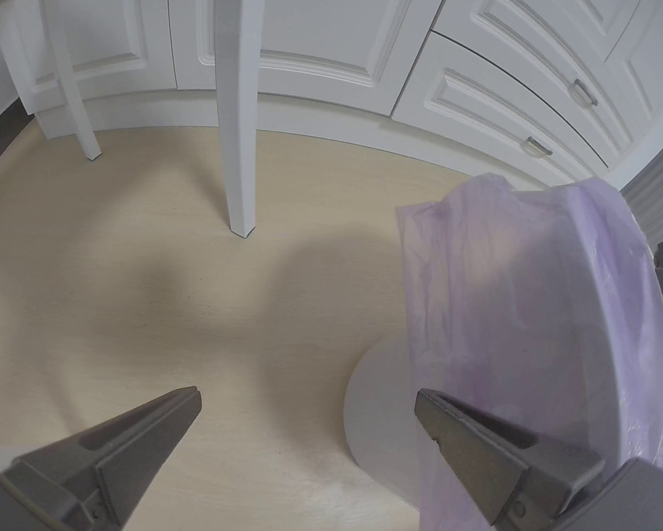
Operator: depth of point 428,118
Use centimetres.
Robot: around 42.7 cm
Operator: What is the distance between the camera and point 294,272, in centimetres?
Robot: around 30.4 cm
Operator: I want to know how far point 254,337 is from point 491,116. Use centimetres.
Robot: around 60.3 cm
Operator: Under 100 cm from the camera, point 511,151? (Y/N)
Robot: Y
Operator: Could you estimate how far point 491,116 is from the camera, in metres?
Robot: around 0.412 m
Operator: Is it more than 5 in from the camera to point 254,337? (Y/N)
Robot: Y
